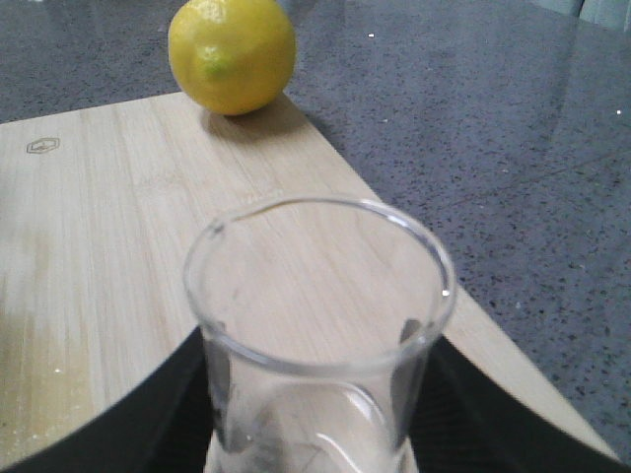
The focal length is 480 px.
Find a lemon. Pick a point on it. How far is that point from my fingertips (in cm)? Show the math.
Where the fingertips would meet: at (321, 356), depth ~ 11.7 cm
Lemon: at (231, 46), depth ~ 22.2 cm
Forward = object depth - fingertip depth = 22.2 - 11.7 = 10.5 cm
Right of the fingertips ~ -4.1 cm
Down from the fingertips ~ -11.4 cm
Straight-line distance = sqrt(forward**2 + right**2 + down**2) = sqrt(10.5**2 + (-4.1)**2 + (-11.4)**2) = 16.0 cm
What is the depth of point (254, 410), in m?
0.097
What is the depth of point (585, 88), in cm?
33.4
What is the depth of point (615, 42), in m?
0.403
